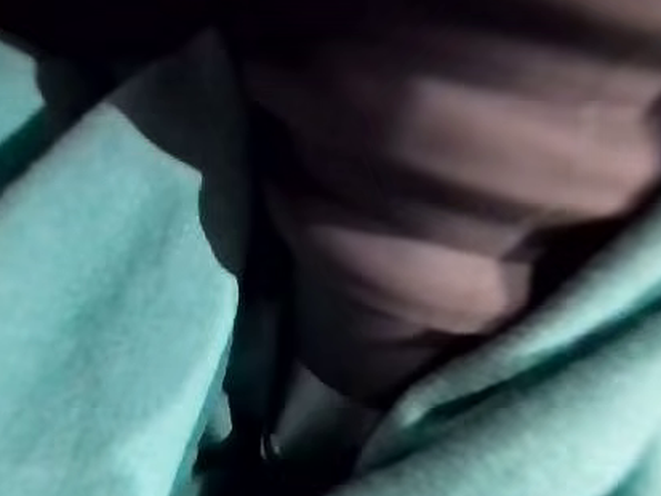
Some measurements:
Input: Please estimate how far point (452, 52) lies from point (501, 216). Answer in mm. Tell me briefly.
Output: Around 20 mm, point to point.
Input: What's the camera's distance to point (564, 199), in mm? Tell me briefly.
Output: Looks like 58 mm.
Input: What's the range from the camera to point (501, 216), in mm? Tell me briefly.
Output: That's 61 mm.
